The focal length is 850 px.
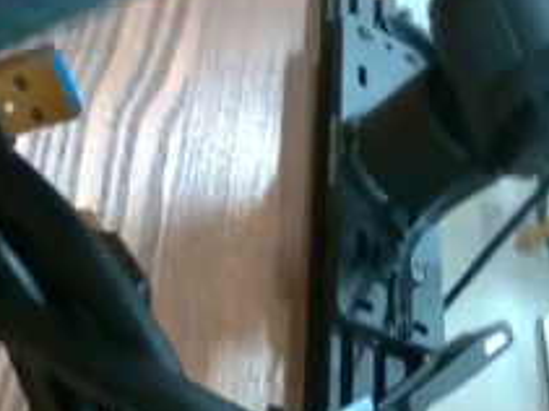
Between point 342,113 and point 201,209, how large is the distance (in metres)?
0.099

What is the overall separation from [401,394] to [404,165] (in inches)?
4.30

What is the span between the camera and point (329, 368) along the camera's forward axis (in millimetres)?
380

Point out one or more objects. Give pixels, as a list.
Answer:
- gold-tipped plug (27,81)

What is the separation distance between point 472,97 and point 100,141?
16.6 cm

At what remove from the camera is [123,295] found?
91 mm

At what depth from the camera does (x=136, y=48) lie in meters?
0.430

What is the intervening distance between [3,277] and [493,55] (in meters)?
0.296

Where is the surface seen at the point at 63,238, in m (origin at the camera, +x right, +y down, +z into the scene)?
(-0.023, 0.004, 0.091)

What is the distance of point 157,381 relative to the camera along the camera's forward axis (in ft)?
0.288

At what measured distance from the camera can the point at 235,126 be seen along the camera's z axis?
1.462ft

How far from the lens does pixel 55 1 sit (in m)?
0.079

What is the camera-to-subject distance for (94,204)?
0.372 meters

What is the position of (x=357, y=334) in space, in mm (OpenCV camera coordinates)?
(38, 61, 397)

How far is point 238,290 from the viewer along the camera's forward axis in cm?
39.6
